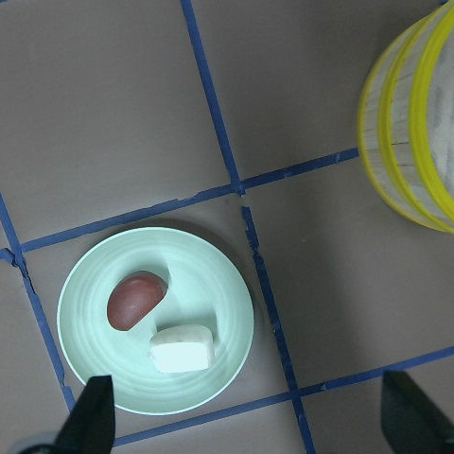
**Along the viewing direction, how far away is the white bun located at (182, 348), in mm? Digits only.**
430

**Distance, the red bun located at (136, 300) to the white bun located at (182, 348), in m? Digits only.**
0.065

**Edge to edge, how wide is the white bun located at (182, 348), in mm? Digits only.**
64

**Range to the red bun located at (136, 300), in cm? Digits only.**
42.5

